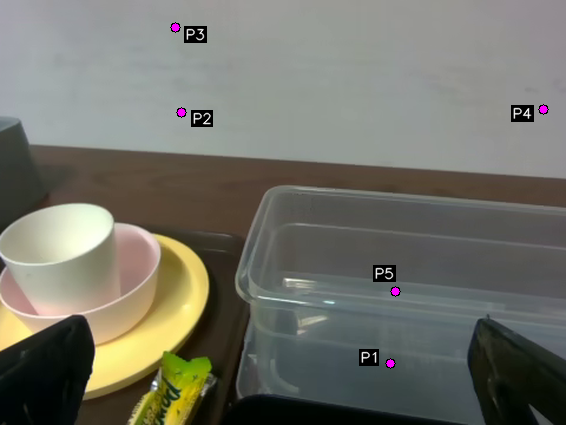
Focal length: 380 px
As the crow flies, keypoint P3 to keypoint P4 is 53.2 cm.
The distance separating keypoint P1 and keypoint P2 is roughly 50.3 cm.
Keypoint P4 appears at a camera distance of 53.9 cm.
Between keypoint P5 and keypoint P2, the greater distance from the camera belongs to keypoint P2.
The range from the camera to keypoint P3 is 53.7 cm.
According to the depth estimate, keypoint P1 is 22.3 cm from the camera.
